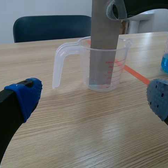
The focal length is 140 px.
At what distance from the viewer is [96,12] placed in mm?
195

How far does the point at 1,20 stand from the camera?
107.5 cm

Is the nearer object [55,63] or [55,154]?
[55,154]

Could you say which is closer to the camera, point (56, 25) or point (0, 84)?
point (0, 84)

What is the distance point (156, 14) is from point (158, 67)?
1.74m

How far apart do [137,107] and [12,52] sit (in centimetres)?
41.0

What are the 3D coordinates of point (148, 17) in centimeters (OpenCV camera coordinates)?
(80.3, -83.1, 173.7)

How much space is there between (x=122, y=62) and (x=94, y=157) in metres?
0.16

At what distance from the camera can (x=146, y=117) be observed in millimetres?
211

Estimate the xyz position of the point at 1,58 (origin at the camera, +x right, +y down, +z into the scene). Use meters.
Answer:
(-0.245, -0.077, 0.400)

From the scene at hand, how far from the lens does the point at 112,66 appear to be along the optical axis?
0.23m

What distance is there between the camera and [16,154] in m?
0.15

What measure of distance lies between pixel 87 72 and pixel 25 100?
0.561 ft

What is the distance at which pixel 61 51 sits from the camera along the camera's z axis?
237 mm

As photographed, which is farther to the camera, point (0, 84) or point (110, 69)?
point (0, 84)

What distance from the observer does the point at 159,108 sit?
97 millimetres

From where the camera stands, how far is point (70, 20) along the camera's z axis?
650mm

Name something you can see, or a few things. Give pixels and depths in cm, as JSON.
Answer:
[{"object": "knife", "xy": [104, 42], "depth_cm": 22.7}]
